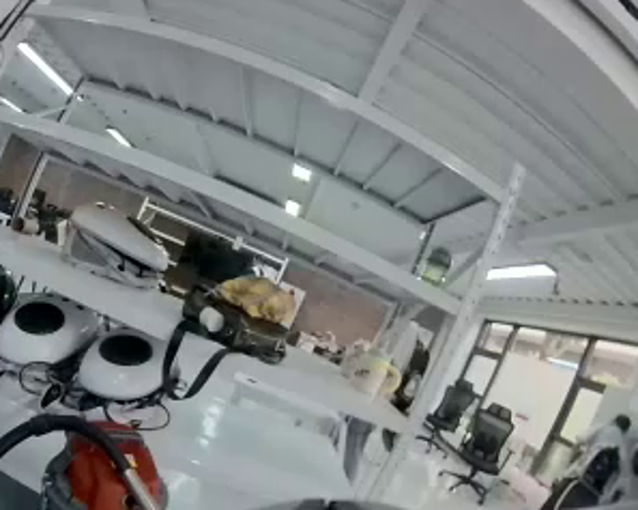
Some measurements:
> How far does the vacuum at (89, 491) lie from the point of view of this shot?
The camera is 48.9 centimeters from the vacuum at (89, 491).
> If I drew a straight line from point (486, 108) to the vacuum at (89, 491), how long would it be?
Best guess: 277.2 centimeters.
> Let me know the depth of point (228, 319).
Roughly 92.8 centimeters.
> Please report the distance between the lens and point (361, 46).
I'd say 200.5 centimeters.
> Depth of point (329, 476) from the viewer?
106.0 centimeters, roughly.
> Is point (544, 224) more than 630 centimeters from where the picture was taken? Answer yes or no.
no
